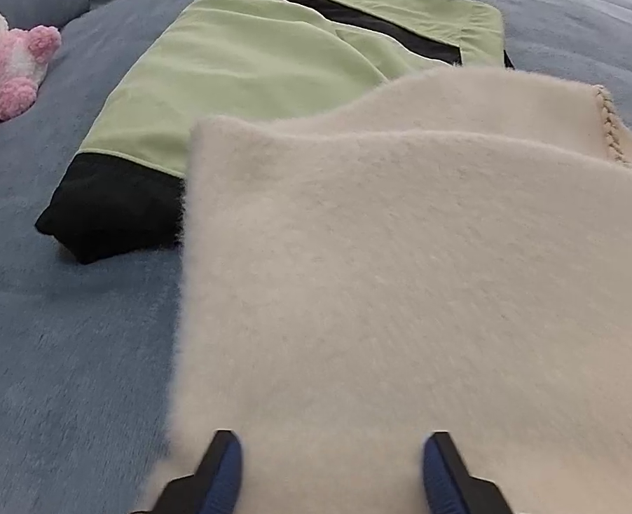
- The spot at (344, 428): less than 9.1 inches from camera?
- Yes
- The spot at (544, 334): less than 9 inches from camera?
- Yes
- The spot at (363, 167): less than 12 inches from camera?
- Yes
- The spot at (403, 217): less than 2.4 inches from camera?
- No
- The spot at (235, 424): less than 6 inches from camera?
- Yes
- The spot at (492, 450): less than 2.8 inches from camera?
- No
